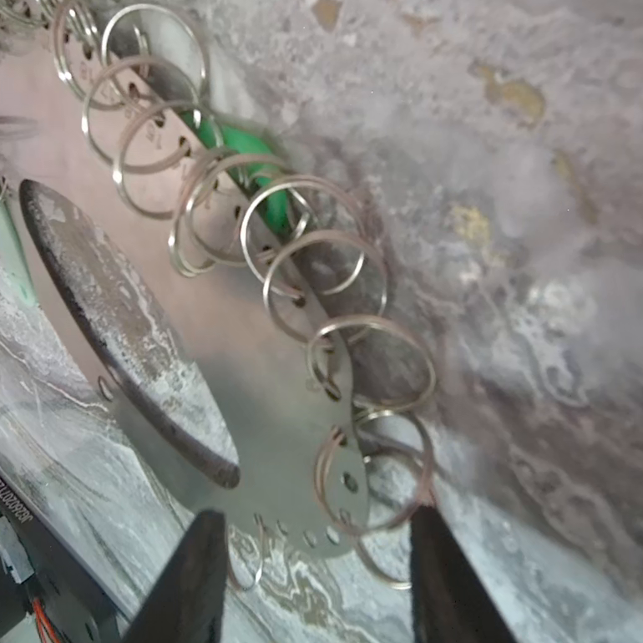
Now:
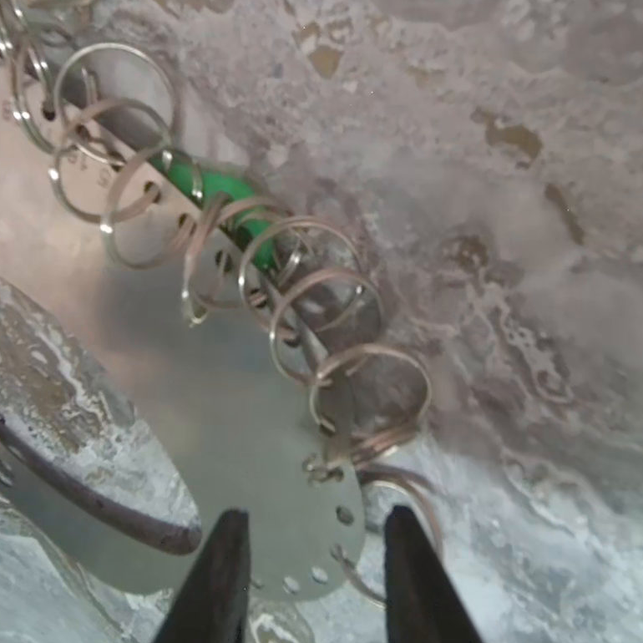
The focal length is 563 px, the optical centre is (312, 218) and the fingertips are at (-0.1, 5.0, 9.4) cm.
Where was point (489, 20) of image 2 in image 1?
out of view
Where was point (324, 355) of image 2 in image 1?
[325, 319]
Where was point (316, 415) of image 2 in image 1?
[318, 378]
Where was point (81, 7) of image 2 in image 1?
out of view
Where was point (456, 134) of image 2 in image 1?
[453, 91]
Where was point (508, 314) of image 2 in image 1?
[514, 297]
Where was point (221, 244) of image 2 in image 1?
[238, 199]
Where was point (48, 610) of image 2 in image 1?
[144, 513]
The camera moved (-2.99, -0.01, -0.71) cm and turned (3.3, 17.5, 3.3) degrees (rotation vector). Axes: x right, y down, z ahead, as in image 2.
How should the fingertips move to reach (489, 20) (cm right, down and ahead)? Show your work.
Match in image 1: out of view, so can't triangulate
Depth by eye: about 8.7 cm
Right of the camera = (x - centre x) * depth / focal length = (489 - 312) * 8.7 / 563 = 2.7 cm
Down from the camera = (y - centre y) * depth / focal length = (20 - 218) * 8.7 / 563 = -3.1 cm
Offset = (right, down, depth) - fingertips = (2.7, -3.1, 8.7) - (-0.1, 5.0, 9.4) = (2.8, -8.1, -0.7) cm
Between the fingers? no
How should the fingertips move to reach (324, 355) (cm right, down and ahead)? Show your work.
Match in image 1: (325, 319)
Lens distortion: small
With the camera's turn undone = (325, 319) rotated by (-3.3, -17.5, -3.3) degrees = (155, 362)
Shift in x = 155 - 324 = -169 px
Pixels from centre = 155 - 312 = -157 px
Depth = (focal length * move right - pixels from centre * move ahead) / shift = (563 * (-2.99) - (-157) * (-0.71)) / (-169) = (-1683.37 - 111.47) / (-169) = -1794.84 / (-169) = 10.6 cm
Right of the camera: about 0.2 cm
Down from the camera: about 2.4 cm
Offset = (right, down, depth) - fingertips = (0.2, 2.4, 10.6) - (-0.1, 5.0, 9.4) = (0.3, -2.6, 1.2) cm
Between the fingers? no
